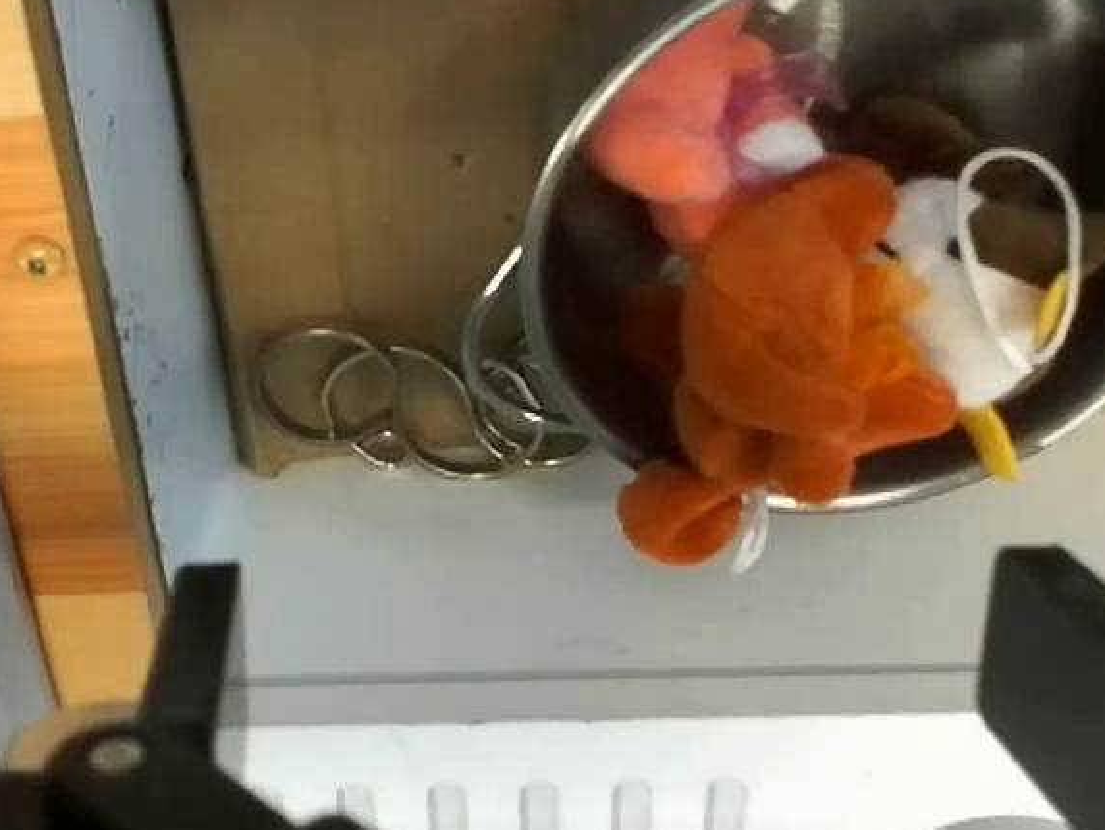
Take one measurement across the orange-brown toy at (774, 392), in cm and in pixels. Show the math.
Actual size: about 5.2 cm
Endpoints: (706, 245), (825, 503)
Apparent size = sqrt((825 - 706)^2 + (503 - 245)^2) = 284 px
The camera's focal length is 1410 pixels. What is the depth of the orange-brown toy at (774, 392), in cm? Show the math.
Depth = focal length * actual size / apparent size = 1410 * 5.2 / 284 = 25.8 cm
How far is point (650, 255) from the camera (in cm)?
26.8
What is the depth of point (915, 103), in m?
0.261
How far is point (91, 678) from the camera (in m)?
0.264
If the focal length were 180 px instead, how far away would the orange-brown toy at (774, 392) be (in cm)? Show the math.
Depth = focal length * actual size / apparent size = 180 * 5.2 / 284 = 3.3 cm
